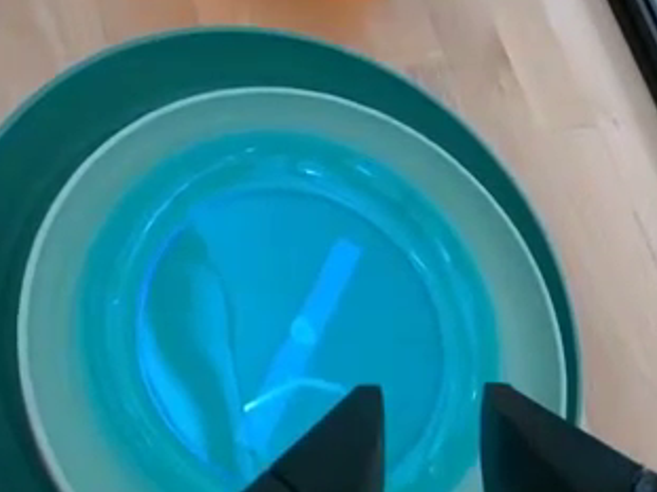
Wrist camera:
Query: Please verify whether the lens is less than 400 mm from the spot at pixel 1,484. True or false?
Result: True
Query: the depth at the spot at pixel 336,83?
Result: 315 mm
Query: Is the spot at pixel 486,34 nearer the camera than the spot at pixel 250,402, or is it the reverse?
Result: The spot at pixel 250,402
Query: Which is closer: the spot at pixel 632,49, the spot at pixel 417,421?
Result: The spot at pixel 417,421
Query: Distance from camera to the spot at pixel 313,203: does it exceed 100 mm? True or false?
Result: True
